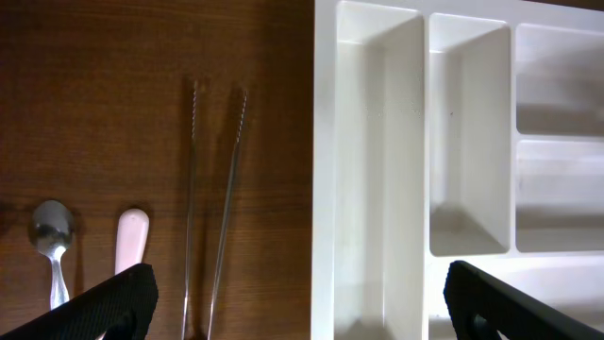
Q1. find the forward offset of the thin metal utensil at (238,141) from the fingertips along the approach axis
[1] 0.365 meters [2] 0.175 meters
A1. [2] 0.175 meters

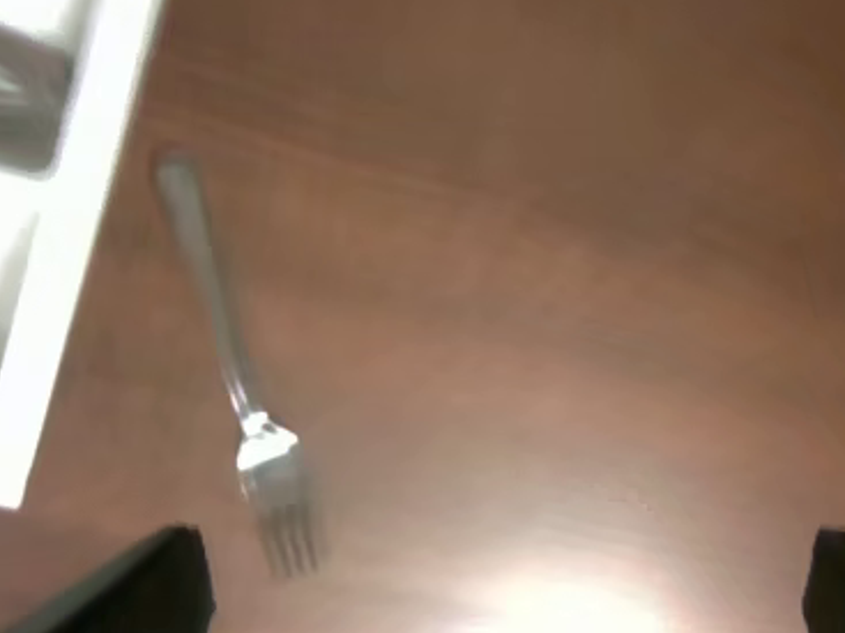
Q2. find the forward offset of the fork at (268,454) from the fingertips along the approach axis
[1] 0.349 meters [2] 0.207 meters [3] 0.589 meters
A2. [2] 0.207 meters

